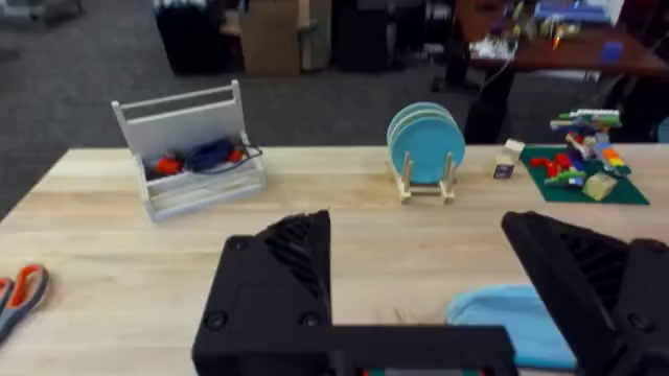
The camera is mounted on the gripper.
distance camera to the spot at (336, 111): 2.70 meters
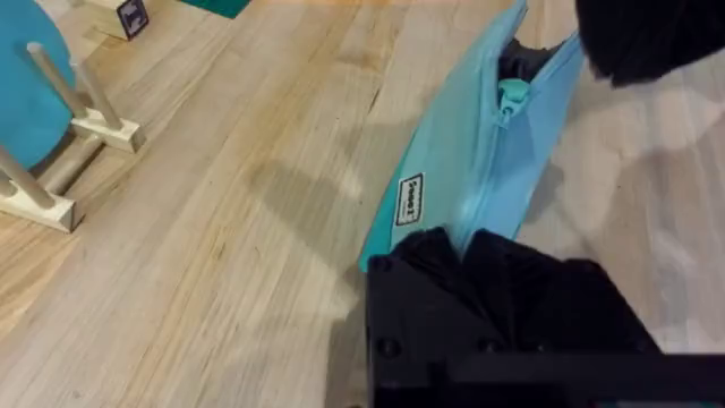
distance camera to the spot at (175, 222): 0.26 meters
